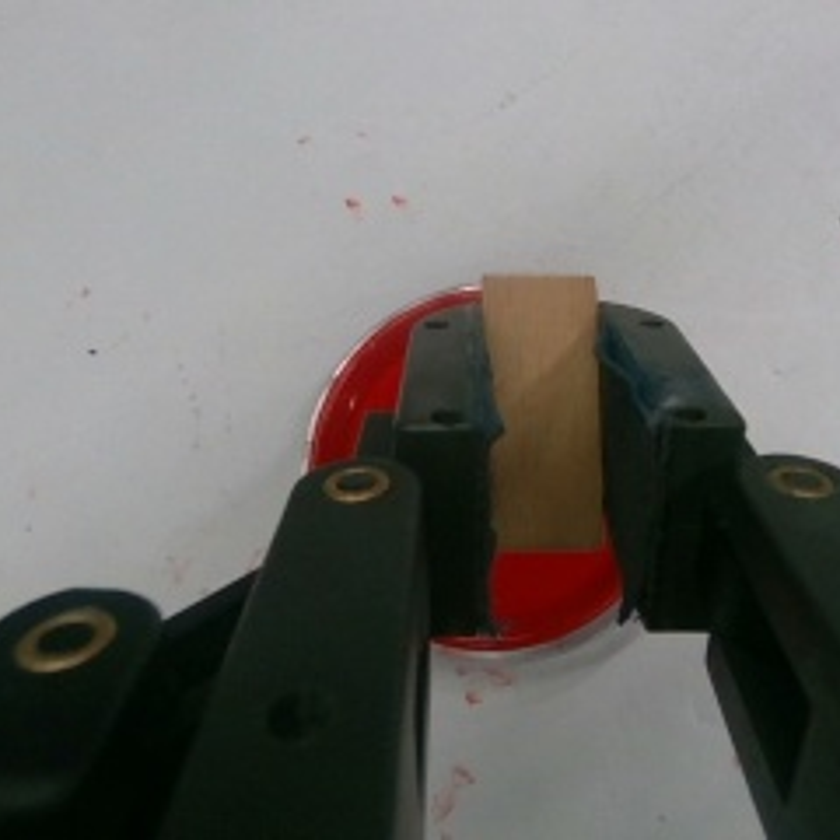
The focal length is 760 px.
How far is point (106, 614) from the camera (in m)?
0.064
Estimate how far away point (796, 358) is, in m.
0.171
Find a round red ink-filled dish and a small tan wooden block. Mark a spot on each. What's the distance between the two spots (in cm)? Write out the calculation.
Round red ink-filled dish: at (554, 586), depth ≈ 15.0 cm
Small tan wooden block: at (537, 306), depth ≈ 10.8 cm
Gap across the image ≈ 4.9 cm
Depth gap = 15.0 − 10.8 = 4.2 cm
Total distance = √(gap across the image² + depth gap²) = √(4.9² + 4.2²) = 6.5 cm
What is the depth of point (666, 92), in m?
0.191
